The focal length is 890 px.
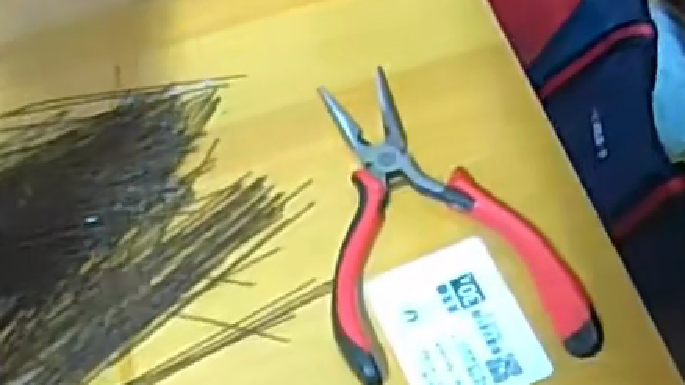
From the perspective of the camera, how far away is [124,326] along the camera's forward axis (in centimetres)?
33.0

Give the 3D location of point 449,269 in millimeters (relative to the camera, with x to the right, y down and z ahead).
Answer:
(41, 30, 341)

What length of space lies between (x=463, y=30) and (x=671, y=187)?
1.107 feet

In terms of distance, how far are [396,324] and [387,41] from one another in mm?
126

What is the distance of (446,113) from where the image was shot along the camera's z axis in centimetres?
37.2

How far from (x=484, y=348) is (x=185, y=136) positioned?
146 mm

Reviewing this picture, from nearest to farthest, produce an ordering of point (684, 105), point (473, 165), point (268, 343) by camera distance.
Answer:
point (268, 343), point (473, 165), point (684, 105)

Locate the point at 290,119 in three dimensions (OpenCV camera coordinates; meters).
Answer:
(-0.022, -0.030, 0.369)

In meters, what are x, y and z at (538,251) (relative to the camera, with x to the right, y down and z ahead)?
(0.072, 0.022, 0.330)

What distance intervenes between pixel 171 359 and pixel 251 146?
9.3 cm

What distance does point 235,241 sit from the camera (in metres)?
0.346

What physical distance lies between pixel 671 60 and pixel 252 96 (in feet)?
1.760

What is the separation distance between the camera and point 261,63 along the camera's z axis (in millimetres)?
382

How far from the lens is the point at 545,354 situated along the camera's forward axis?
1.064 ft

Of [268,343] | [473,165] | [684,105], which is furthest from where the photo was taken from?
[684,105]

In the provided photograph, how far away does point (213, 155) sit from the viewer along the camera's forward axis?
1.183 feet

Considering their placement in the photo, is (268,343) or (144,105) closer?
(268,343)

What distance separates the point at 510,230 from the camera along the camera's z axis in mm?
334

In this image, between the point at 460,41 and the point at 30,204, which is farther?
the point at 460,41

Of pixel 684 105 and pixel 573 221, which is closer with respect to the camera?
pixel 573 221

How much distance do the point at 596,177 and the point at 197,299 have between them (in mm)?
472

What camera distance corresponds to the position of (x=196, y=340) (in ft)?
1.073

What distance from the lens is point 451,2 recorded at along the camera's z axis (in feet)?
1.277
